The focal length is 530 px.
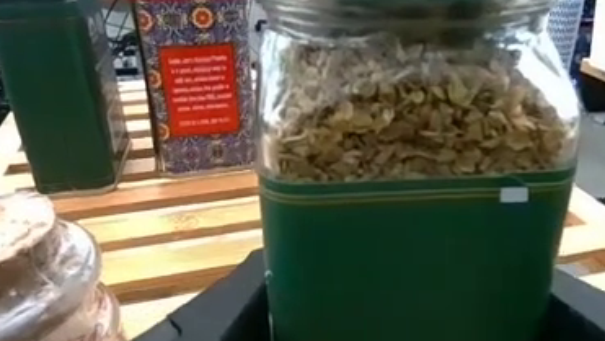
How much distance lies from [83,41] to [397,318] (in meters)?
0.177

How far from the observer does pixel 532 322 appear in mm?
74

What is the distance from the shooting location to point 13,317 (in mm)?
82

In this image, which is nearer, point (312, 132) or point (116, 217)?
point (312, 132)

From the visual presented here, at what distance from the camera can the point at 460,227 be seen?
0.065 metres

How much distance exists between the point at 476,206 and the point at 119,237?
15.3 centimetres

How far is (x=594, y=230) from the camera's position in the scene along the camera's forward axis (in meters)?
0.182

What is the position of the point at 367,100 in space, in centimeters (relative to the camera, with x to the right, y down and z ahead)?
(0.8, -0.8, 6.0)

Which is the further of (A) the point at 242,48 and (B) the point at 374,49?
(A) the point at 242,48

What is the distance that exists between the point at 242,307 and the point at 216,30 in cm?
15.1

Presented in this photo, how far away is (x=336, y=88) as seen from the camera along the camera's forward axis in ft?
0.200

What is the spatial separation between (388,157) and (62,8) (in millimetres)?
174

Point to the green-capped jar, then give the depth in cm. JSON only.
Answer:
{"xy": [415, 225], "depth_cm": 6.5}

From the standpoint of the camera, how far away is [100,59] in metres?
0.221

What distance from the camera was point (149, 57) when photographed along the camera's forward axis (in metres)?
0.209

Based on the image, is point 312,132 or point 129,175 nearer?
point 312,132

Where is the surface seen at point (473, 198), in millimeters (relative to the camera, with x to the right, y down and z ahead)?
(21, 3, 64)

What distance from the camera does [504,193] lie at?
6.4cm
